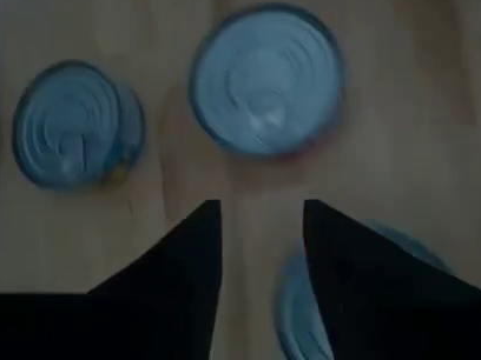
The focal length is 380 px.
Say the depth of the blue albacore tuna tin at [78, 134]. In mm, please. About 242 mm.
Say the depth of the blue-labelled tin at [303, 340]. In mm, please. About 179 mm.
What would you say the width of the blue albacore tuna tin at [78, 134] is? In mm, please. About 90 mm.
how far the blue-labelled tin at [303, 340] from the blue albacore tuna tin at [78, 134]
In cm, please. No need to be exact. About 18 cm.
